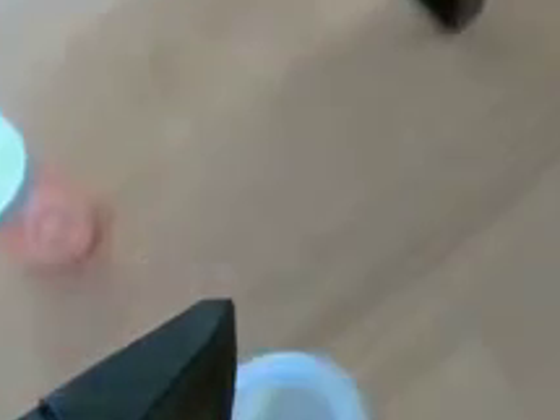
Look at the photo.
Is the spot at (511, 277) out past 350 mm from the camera?
(A) No
(B) Yes
A
What is the distance between the camera and the spot at (266, 131)?
(A) 91 mm
(B) 245 mm
(C) 402 mm
(D) 149 mm
B
The spot at (188, 246) to the spot at (501, 136), how far?
(A) 44 mm
(B) 21 mm
(C) 94 mm
C
Distance from the spot at (212, 181) to the spot at (266, 131)?
(A) 11 mm
(B) 21 mm
B
